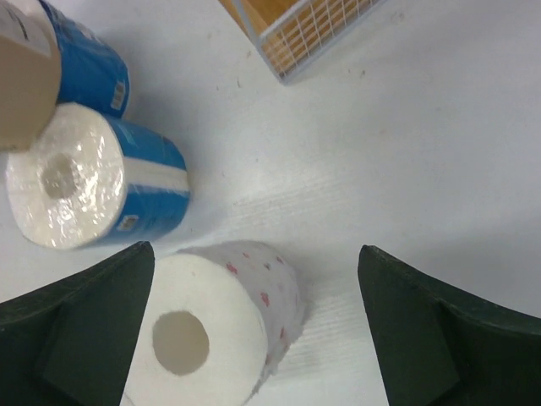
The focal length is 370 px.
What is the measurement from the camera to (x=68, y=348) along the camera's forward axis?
0.081 metres

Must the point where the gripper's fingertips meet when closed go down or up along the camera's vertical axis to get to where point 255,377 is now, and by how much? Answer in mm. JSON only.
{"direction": "down", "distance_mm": 82}

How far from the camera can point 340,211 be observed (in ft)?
1.031

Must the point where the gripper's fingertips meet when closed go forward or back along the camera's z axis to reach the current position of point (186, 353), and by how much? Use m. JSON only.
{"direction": "forward", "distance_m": 0.077}

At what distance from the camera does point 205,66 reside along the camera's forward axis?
35.2 centimetres

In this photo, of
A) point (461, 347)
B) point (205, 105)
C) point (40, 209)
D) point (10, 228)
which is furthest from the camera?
point (10, 228)

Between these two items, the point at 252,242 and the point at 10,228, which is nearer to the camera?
the point at 252,242

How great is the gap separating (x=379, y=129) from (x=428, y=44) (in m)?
0.078

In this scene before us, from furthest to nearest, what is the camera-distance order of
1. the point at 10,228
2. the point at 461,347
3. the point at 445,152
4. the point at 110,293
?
the point at 10,228 → the point at 445,152 → the point at 110,293 → the point at 461,347

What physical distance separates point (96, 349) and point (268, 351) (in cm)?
13.6

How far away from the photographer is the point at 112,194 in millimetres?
253

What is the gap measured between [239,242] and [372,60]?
0.628ft

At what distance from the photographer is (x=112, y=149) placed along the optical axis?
0.835 ft

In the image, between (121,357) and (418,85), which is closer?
(121,357)

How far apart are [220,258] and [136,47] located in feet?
0.859

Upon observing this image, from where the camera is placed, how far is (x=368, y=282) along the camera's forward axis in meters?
0.134

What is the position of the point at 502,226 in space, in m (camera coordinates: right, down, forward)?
(0.177, 0.018, 0.282)

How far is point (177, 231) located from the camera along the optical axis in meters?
0.354

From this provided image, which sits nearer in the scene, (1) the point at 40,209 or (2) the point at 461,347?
(2) the point at 461,347

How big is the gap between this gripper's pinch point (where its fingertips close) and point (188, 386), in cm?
12.6

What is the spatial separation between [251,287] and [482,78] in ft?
0.791

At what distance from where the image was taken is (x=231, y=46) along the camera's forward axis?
1.134 feet

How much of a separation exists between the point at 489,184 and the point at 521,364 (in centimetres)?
26.6

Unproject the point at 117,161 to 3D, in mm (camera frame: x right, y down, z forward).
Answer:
(-107, -29, 253)

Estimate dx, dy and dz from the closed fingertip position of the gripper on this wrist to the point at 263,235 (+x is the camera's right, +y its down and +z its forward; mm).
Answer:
(0, 11, 182)

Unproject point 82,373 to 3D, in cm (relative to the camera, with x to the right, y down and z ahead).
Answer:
(-4.6, 4.2, 8.8)

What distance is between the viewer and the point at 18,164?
0.276 meters
